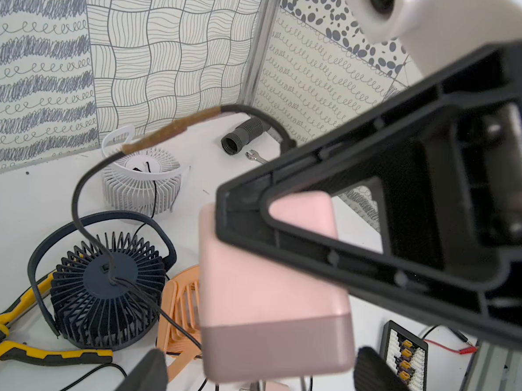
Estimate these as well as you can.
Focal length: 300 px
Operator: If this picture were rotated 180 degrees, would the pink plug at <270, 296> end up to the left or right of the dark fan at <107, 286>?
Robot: left
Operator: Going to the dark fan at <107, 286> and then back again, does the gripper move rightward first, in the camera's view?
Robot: no
